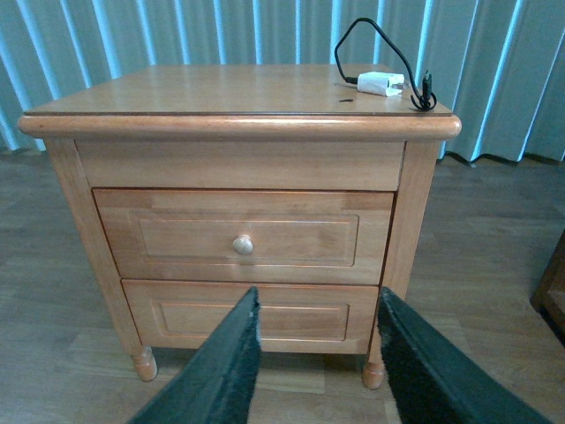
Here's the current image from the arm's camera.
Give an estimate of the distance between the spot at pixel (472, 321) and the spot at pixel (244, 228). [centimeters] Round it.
That's roughly 61 cm.
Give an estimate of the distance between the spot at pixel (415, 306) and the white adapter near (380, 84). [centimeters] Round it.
That's roughly 56 cm.
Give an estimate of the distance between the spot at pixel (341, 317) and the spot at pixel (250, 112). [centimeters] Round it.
That's roughly 33 cm.
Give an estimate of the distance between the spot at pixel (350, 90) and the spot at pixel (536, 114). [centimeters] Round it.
That's roughly 140 cm.
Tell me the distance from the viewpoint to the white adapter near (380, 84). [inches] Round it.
17 in from the camera.
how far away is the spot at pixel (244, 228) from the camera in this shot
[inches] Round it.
The depth is 18 in.
